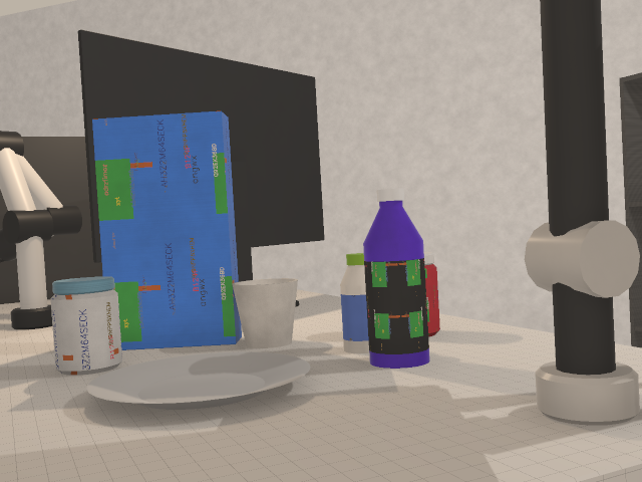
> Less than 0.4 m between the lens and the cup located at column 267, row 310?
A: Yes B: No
B: No
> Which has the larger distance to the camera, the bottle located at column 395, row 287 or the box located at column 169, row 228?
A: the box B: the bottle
A: the box
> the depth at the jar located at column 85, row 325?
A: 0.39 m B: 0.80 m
B: 0.80 m
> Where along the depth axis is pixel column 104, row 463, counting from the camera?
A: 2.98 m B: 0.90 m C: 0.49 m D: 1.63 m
C: 0.49 m
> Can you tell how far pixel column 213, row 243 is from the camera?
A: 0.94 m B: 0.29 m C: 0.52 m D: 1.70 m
A: 0.94 m
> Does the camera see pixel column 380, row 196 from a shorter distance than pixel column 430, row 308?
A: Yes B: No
A: Yes
